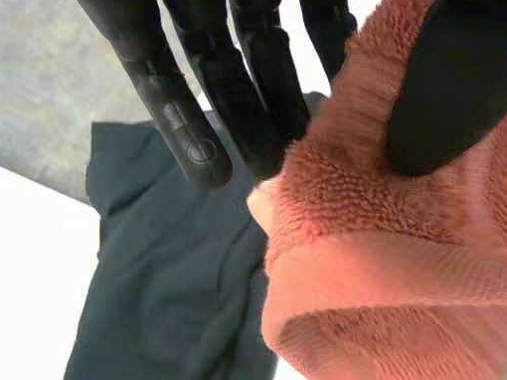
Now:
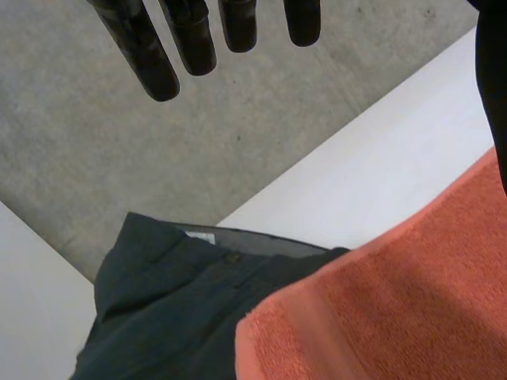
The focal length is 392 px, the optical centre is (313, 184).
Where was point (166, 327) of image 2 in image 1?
[167, 203]
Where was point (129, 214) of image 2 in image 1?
[94, 125]
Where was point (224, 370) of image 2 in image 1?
[226, 217]
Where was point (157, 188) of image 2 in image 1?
[110, 98]
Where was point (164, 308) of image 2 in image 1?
[159, 191]
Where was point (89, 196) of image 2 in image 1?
[46, 122]
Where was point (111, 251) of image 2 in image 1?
[91, 162]
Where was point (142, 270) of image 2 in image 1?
[127, 168]
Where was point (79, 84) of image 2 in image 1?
out of view
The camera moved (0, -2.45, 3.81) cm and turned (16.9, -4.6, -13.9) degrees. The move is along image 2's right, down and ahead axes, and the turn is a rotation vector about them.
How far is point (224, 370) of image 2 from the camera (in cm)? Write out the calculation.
Same point in image 1: (226, 217)
Lens distortion: small
Corrected for the turn = (226, 217) rotated by (-16.9, 4.6, 13.9) degrees = (234, 317)
Shift in y = 317 - 370 = -53 px
Pixels from centre = 317 - 184 = 133 px
Depth = (focal length * move down - pixels from centre * move ahead) / shift = (392 * (-2.45) - 133 * 3.81) / (-53) = (-960.4 - 506.73) / (-53) = -1467.13 / (-53) = 27.7 cm
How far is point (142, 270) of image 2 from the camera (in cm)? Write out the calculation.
Same point in image 1: (127, 168)
Lens distortion: small
Corrected for the turn = (127, 168) rotated by (-16.9, 4.6, 13.9) degrees = (157, 243)
Shift in y = 243 - 270 = -27 px
Pixels from centre = 243 - 184 = 59 px
Depth = (focal length * move down - pixels from centre * move ahead) / shift = (392 * (-2.45) - 59 * 3.81) / (-27) = (-960.4 - 224.79) / (-27) = -1185.19 / (-27) = 43.9 cm
